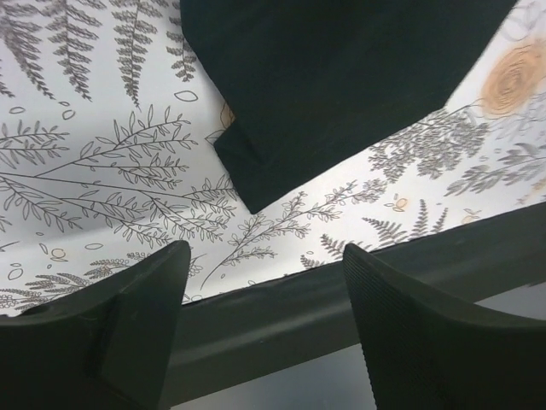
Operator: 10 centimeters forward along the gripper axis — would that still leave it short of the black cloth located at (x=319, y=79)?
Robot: no
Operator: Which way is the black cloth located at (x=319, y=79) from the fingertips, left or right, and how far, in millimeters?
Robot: 25 millimeters to the right
